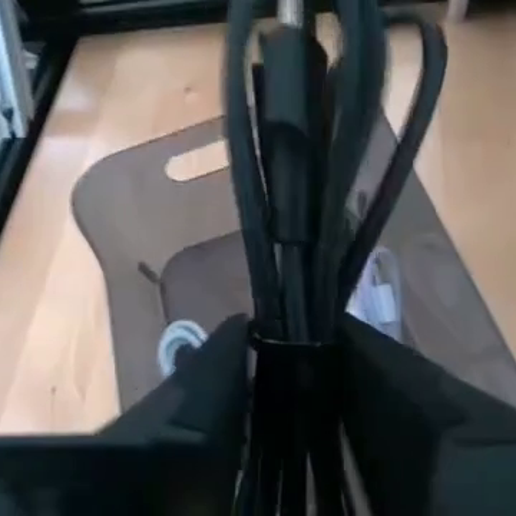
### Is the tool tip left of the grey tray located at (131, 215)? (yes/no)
No.

